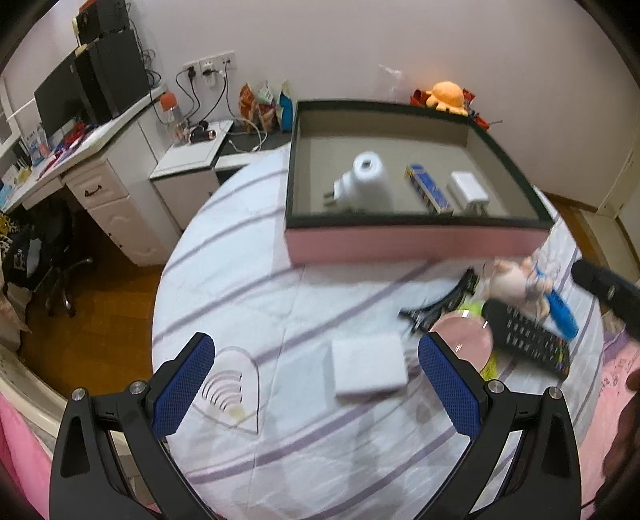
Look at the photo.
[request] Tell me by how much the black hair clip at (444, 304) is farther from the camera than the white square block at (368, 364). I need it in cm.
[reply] 3.4 cm
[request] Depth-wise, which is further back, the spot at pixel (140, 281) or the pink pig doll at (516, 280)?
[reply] the spot at pixel (140, 281)
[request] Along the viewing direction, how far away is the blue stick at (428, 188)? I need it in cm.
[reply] 23.9 cm
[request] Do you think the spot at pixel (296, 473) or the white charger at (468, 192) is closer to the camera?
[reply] the spot at pixel (296, 473)
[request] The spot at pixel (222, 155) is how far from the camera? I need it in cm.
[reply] 88.1 cm
